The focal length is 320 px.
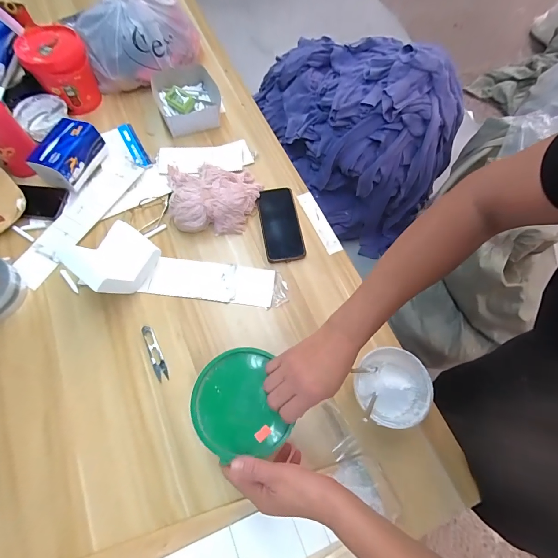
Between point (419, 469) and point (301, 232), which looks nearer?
point (419, 469)

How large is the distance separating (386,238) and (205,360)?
1144 mm

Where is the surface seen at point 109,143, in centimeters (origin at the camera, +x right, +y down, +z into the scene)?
(-39.9, -31.7, 75.0)

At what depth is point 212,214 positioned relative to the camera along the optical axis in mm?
627

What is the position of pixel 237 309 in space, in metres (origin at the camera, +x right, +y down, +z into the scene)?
(-0.079, 0.058, 0.593)

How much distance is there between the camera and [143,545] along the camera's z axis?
440 mm

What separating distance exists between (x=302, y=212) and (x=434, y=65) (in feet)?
2.653

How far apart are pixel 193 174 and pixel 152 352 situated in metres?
0.395

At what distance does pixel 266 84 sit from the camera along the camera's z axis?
1.559m

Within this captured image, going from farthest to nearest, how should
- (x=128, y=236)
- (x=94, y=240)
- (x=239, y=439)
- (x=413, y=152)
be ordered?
(x=413, y=152) → (x=94, y=240) → (x=128, y=236) → (x=239, y=439)

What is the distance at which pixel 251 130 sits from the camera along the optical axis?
2.568 feet

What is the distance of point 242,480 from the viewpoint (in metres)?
0.365

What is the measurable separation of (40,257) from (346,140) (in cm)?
102.1

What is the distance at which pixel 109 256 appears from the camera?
55.0cm

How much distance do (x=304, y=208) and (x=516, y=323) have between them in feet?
2.343

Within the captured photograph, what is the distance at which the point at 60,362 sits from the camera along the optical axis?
21.27 inches

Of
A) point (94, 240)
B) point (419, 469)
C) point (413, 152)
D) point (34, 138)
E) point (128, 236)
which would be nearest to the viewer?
point (419, 469)

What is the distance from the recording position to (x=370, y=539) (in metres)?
0.310

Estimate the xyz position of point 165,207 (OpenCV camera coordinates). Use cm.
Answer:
(-24.1, -15.0, 67.8)

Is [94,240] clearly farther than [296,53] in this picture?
No

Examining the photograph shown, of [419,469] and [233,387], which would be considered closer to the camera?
[233,387]

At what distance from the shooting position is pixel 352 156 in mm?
1185

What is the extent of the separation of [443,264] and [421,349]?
2.672ft
